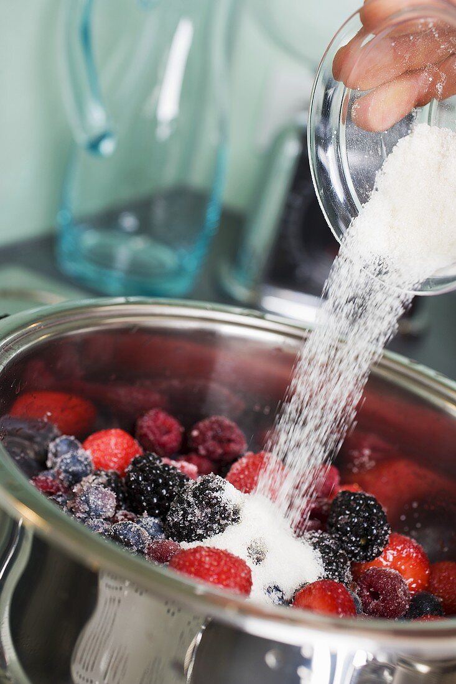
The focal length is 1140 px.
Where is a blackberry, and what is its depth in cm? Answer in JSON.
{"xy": [201, 510], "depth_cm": 37.5}
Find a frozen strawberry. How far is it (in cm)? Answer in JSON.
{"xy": [56, 410], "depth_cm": 41.5}
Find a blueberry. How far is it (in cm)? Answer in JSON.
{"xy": [93, 502], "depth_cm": 38.1}
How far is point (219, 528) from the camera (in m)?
0.375
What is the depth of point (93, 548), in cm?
29.1
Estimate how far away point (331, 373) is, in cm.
42.2
